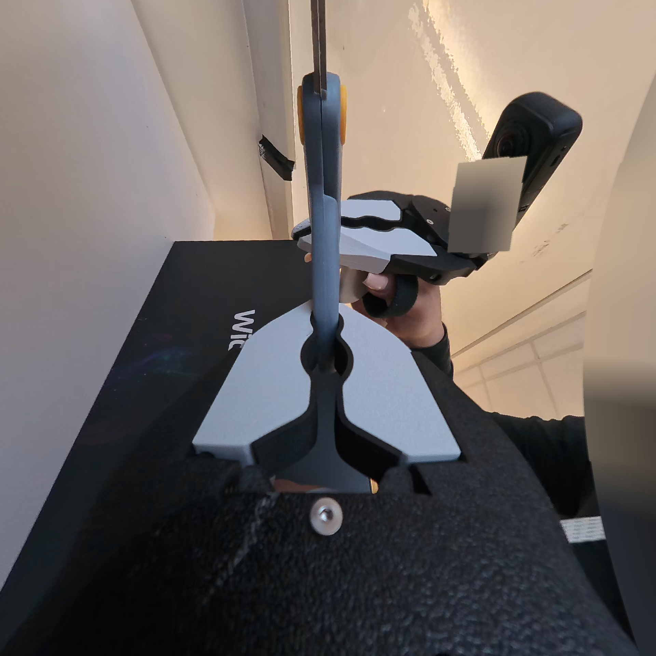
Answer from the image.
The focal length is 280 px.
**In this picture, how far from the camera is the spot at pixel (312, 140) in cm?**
about 8.6 centimeters

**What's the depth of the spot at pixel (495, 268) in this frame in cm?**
about 102.0 centimeters

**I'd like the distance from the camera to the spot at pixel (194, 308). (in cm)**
about 36.3 centimeters

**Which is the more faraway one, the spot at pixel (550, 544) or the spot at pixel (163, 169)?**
the spot at pixel (163, 169)

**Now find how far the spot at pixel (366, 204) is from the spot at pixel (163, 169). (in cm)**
about 39.5 centimeters

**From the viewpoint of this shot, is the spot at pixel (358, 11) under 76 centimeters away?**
yes

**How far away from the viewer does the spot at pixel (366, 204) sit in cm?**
about 19.8 centimeters

